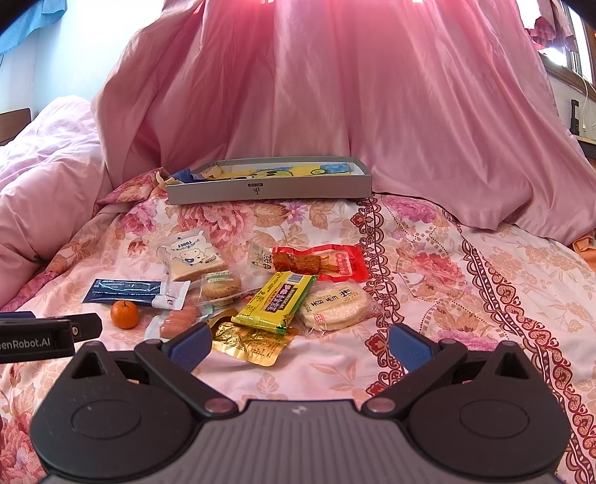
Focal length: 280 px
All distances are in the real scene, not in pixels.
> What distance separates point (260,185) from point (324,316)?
9.3 inches.
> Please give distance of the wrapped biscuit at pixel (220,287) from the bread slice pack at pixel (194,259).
3.4 inches.
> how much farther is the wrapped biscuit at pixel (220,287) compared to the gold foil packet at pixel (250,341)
2.3 inches.
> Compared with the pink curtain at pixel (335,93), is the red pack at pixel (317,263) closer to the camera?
Yes.
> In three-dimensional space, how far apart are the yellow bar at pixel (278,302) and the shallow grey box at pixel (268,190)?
7.9 inches.
